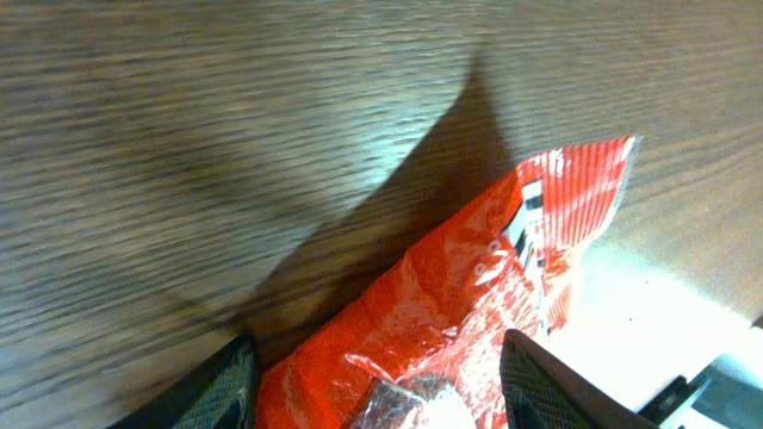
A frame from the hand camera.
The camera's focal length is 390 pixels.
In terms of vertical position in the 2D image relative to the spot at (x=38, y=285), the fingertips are further down.
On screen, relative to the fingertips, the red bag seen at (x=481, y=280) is higher.
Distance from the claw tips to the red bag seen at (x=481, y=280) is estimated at 3.1 centimetres.
